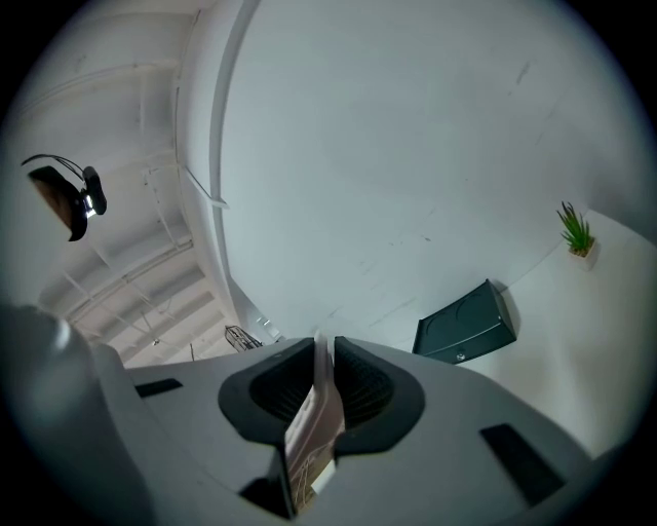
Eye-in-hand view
what is distance of the point at [194, 263] to the camera
1. 1.239 metres
2. 0.563 metres
3. 2.724 metres

3

I need the actual distance from the point at [401, 233] to the point at [194, 263], not the on-screen one.
1. 2.640 metres
2. 3.852 metres

2

which is deeper the point at [291, 176] or the point at [401, 233]
1. the point at [401, 233]
2. the point at [291, 176]

2

